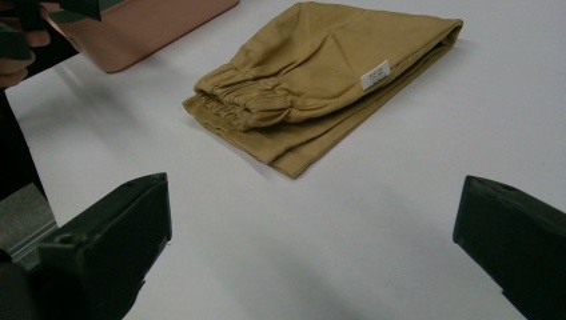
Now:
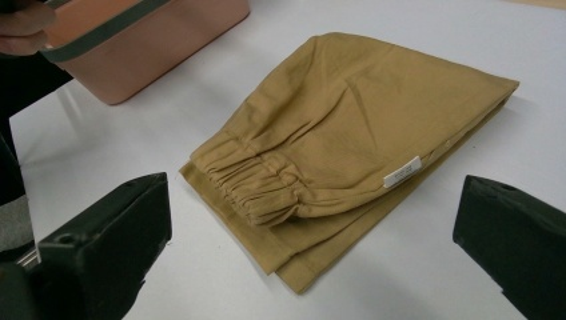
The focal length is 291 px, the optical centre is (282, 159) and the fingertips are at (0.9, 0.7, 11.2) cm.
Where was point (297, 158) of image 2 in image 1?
[288, 82]
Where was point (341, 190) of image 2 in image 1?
[326, 99]
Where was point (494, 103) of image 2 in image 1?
[445, 31]
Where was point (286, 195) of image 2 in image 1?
[281, 100]
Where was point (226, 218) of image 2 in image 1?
[227, 133]
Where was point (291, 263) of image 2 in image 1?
[286, 155]
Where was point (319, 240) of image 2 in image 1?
[309, 138]
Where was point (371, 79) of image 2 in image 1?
[347, 30]
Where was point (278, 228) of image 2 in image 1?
[273, 134]
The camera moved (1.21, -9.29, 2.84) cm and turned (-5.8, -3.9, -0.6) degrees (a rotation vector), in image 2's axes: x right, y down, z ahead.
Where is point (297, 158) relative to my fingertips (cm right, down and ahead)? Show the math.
In image 1: (288, 82)
Lens distortion: small
With the camera's turn undone = (288, 82) rotated by (5.8, 3.9, 0.6) degrees = (309, 49)
Parallax in y = 49 - 158 = -109 px
Pixels from centre = 49 - 159 = -110 px
Depth = (focal length * move down - pixels from centre * move ahead) / parallax = (291 * (-9.29) - (-110) * 2.84) / (-109) = (-2703.39 - (-312.4)) / (-109) = -2390.99 / (-109) = 21.9 cm
Right of the camera = (x - centre x) * depth / focal length = (297 - 282) * 21.9 / 291 = 1.1 cm
Down from the camera = (y - centre y) * depth / focal length = (158 - 159) * 21.9 / 291 = -0.1 cm
Offset = (right, down, depth) - fingertips = (1.1, -0.1, 21.9) - (0.9, 0.7, 11.2) = (0.2, -0.8, 10.7) cm
If I closed now, would that point be between the fingertips? no
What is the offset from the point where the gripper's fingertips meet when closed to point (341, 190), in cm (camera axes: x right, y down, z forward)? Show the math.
In image 1: (326, 99)
Lens distortion: small
With the camera's turn undone = (326, 99) rotated by (5.8, 3.9, 0.6) degrees = (349, 67)
Parallax in y = 67 - 190 = -123 px
Pixels from centre = 67 - 159 = -92 px
Depth = (focal length * move down - pixels from centre * move ahead) / parallax = (291 * (-9.29) - (-92) * 2.84) / (-123) = (-2703.39 - (-261.28)) / (-123) = -2442.11 / (-123) = 19.9 cm
Right of the camera = (x - centre x) * depth / focal length = (341 - 282) * 19.9 / 291 = 4.0 cm
Down from the camera = (y - centre y) * depth / focal length = (190 - 159) * 19.9 / 291 = 2.1 cm
Offset = (right, down, depth) - fingertips = (4.0, 2.1, 19.9) - (0.9, 0.7, 11.2) = (3.1, 1.4, 8.7) cm
If I closed now, would that point be between the fingertips? no
